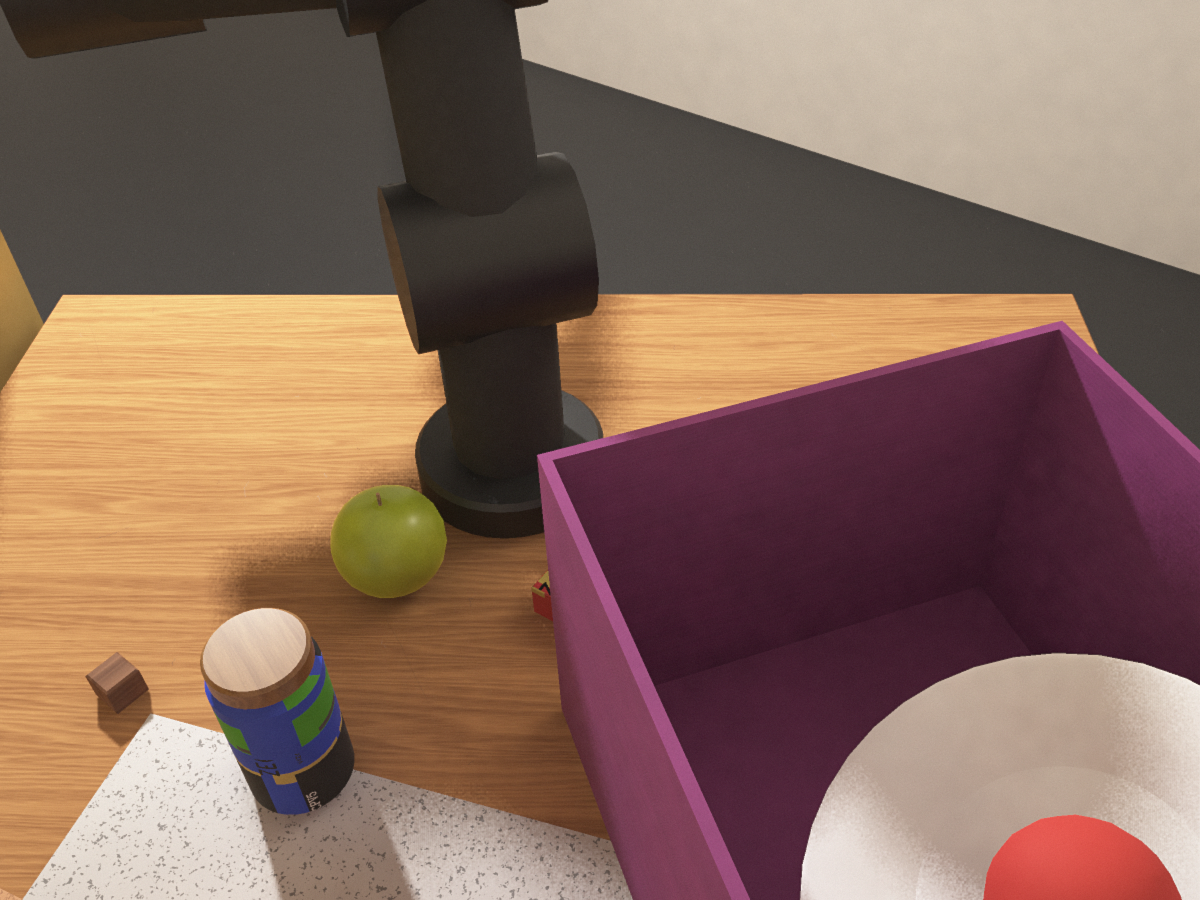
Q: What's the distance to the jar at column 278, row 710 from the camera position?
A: 59 centimeters
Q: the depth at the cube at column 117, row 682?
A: 71 centimeters
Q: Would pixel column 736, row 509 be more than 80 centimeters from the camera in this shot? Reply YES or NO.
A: NO
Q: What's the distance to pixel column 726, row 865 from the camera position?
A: 40 centimeters
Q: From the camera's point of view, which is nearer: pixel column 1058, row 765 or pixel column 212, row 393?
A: pixel column 1058, row 765
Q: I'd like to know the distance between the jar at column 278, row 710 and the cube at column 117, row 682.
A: 18 centimeters
